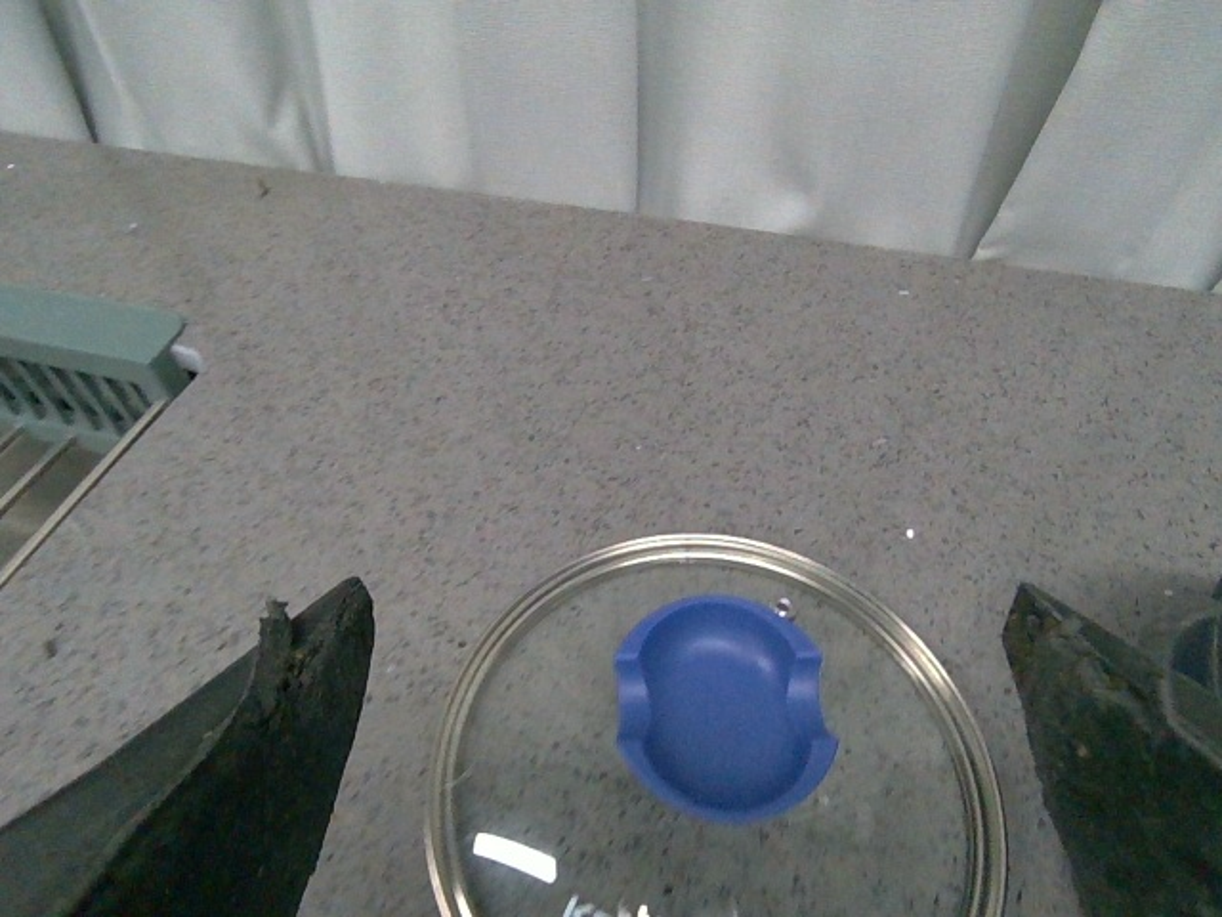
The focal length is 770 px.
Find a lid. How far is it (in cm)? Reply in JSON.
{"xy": [499, 763], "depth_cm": 23.2}
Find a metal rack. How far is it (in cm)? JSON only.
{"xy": [75, 381], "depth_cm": 38.3}
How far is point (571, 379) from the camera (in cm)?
35.5
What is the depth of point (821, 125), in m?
0.395
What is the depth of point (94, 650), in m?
0.261
